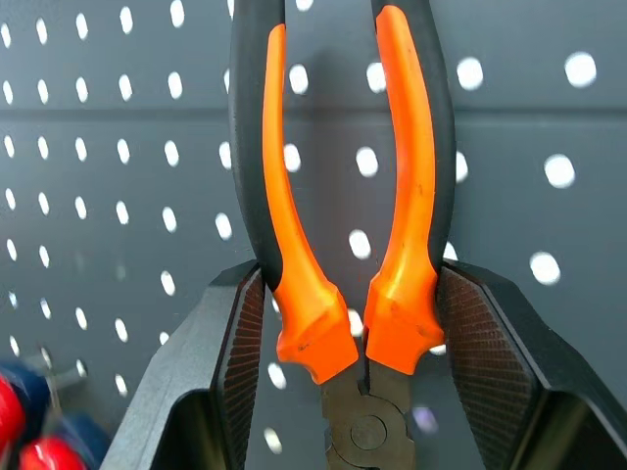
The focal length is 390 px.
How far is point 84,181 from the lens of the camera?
0.155 m

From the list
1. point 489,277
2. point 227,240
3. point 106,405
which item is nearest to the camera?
point 489,277

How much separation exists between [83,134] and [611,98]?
0.576 feet

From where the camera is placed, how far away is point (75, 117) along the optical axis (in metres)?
0.155

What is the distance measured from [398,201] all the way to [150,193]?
0.313ft

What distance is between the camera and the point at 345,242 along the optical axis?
120mm

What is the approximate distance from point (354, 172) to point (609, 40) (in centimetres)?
7.0

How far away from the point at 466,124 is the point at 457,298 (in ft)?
0.157

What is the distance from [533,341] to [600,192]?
5.6 centimetres

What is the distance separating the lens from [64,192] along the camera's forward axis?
16.0 centimetres

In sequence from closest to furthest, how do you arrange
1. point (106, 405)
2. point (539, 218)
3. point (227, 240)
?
point (539, 218)
point (227, 240)
point (106, 405)

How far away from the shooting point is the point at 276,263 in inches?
3.41

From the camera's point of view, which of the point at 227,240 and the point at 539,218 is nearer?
the point at 539,218

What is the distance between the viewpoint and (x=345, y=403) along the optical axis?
0.102 metres

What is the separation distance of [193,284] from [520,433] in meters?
0.110

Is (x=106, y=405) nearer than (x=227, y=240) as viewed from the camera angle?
No

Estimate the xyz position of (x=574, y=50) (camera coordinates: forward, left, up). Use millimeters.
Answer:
(95, -65, 46)

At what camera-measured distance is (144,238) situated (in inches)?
5.75

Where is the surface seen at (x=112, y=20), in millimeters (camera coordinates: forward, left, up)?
(145, 75, 82)

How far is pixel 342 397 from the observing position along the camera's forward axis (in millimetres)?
102

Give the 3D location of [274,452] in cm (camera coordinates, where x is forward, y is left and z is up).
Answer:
(12.7, 1.2, -7.2)

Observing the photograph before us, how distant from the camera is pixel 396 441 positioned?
0.102 metres

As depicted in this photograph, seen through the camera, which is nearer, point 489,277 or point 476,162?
point 489,277
